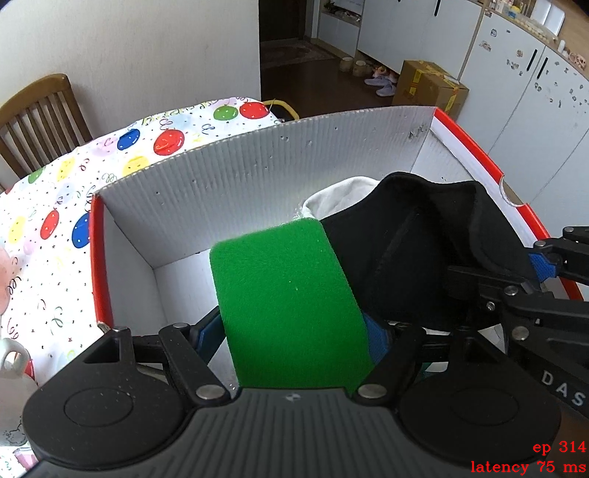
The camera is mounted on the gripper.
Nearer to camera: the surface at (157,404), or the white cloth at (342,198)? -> surface at (157,404)
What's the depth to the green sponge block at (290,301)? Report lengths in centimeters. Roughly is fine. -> 12
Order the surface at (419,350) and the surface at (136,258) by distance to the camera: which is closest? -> surface at (419,350)
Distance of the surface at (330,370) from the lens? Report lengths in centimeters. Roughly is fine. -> 11
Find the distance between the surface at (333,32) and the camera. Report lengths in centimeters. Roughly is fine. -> 190
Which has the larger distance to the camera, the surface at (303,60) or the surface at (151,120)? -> surface at (303,60)
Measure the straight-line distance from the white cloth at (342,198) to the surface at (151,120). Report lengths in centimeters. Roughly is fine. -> 30
